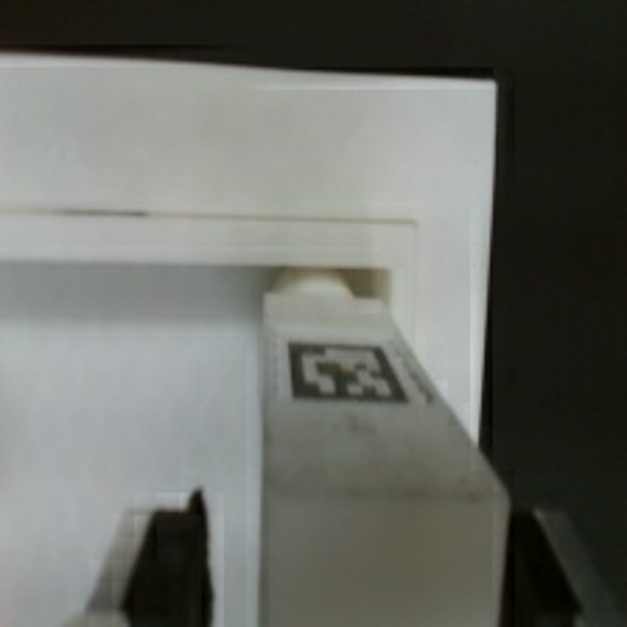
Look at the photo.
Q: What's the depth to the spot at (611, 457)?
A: 16.8 cm
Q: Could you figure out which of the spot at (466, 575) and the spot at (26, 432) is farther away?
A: The spot at (26, 432)
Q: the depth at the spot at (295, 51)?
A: 13.6 cm
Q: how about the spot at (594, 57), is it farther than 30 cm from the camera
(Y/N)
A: N
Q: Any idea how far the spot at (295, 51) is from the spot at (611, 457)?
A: 14.4 cm
